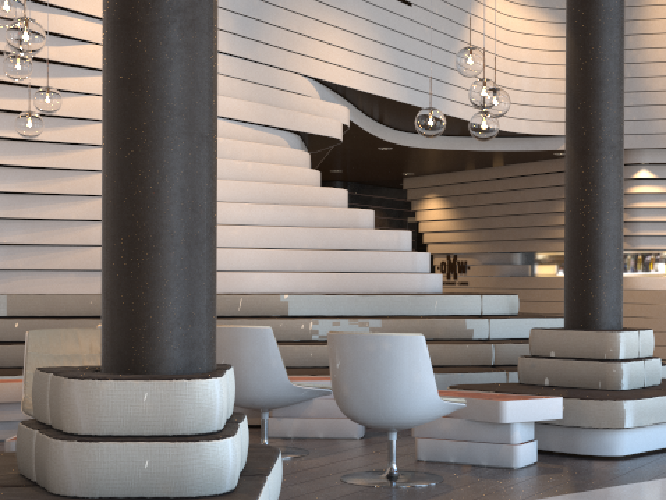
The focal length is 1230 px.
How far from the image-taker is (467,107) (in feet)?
46.8

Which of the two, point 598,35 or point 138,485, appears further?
point 598,35

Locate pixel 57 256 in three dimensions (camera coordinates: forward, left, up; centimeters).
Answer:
(895, 198, -5)

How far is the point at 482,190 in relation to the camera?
60.6ft

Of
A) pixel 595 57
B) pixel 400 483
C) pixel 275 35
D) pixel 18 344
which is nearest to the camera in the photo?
pixel 400 483

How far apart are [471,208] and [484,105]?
12.3m

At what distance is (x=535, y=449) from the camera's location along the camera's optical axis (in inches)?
267

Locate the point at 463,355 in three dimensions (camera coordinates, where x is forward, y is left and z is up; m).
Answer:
(9.11, -0.97, -0.79)

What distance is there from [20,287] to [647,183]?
30.8 ft

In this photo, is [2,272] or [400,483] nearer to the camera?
[400,483]

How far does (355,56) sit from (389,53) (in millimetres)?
702

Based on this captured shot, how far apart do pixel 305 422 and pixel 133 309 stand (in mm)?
4091

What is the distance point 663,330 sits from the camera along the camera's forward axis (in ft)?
51.5

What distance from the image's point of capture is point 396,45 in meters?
12.8

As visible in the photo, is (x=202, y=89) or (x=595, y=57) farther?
(x=595, y=57)

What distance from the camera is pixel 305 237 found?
32.1 feet

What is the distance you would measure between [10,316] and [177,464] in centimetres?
556

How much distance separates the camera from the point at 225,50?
33.4 ft

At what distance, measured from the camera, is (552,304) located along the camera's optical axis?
57.4 ft

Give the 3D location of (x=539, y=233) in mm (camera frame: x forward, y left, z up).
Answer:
(17546, -2971, 238)

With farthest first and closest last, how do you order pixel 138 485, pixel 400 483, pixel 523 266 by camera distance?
1. pixel 523 266
2. pixel 400 483
3. pixel 138 485

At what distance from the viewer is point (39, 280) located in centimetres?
895

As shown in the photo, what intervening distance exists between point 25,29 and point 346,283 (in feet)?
15.7
